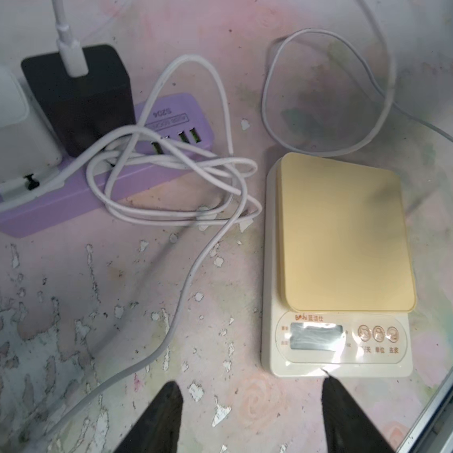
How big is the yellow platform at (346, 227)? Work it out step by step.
True span ≈ 12.1 cm
Endpoints: (346, 162), (346, 311)
Apparent span = 311 - 162 = 149 px
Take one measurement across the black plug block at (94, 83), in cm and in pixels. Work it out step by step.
True span ≈ 4.6 cm
Endpoints: (43, 111), (124, 67)
Apparent span = √((124 - 43)² + (111 - 67)²) = 92 px
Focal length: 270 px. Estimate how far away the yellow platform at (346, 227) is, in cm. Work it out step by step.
Depth = focal length × true span / apparent span = 270 × 12.1 / 149 = 21.9 cm
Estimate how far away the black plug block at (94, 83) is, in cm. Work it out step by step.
Depth = focal length × true span / apparent span = 270 × 4.6 / 92 = 13.5 cm
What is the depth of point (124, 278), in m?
0.20
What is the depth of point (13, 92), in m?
0.12
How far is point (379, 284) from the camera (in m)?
0.22
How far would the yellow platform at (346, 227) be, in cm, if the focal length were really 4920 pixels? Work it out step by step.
Depth = focal length × true span / apparent span = 4920 × 12.1 / 149 = 399.5 cm
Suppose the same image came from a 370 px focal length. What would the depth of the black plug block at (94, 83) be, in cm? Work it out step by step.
Depth = focal length × true span / apparent span = 370 × 4.6 / 92 = 18.5 cm
